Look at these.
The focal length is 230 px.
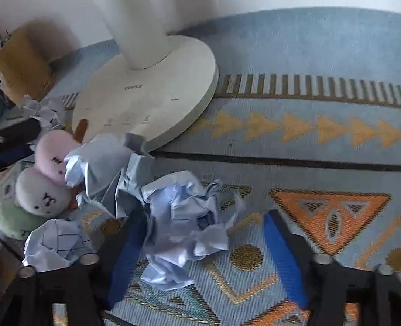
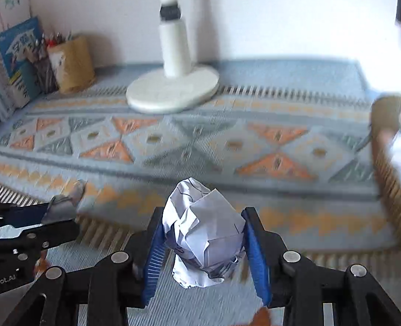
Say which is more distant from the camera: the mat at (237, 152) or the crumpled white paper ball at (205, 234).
mat

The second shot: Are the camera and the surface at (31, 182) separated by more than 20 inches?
no

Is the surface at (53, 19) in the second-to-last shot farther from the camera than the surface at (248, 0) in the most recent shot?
no

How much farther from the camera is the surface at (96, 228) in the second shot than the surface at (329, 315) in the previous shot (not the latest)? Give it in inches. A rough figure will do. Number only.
5

